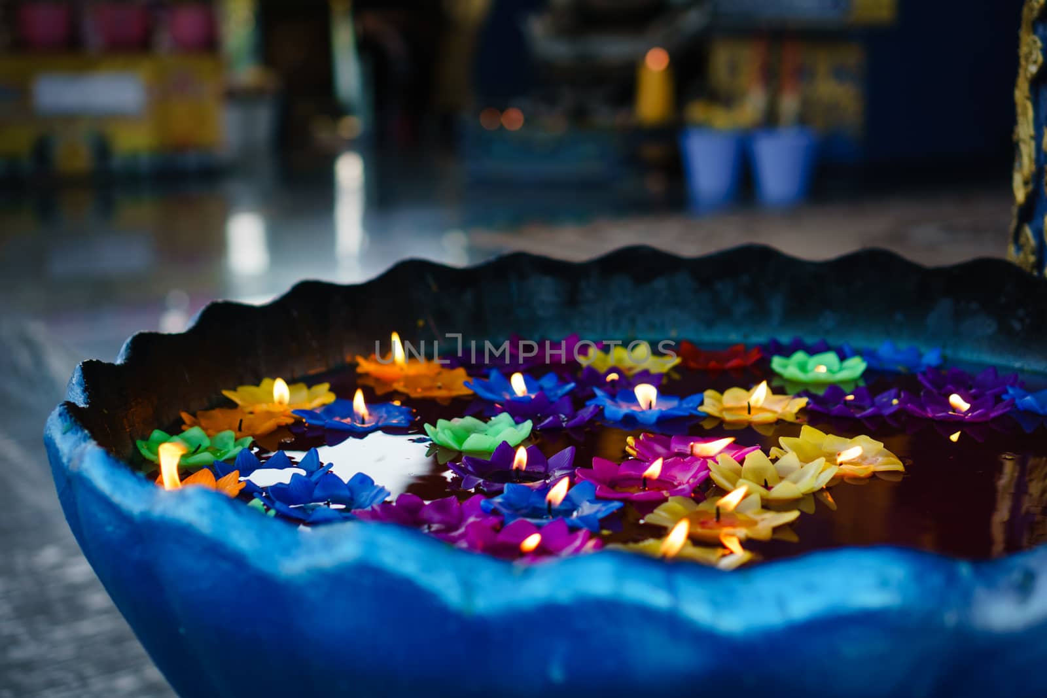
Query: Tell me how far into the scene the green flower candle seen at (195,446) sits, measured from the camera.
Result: 100.3 cm
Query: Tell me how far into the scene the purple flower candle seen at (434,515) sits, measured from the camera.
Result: 86.9 cm
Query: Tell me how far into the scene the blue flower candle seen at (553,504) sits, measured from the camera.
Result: 89.6 cm
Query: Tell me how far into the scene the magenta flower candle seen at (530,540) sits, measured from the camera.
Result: 83.0 cm
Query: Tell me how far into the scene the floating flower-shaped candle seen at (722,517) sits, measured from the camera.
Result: 88.3 cm
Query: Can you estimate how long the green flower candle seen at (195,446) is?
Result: 7.1 cm
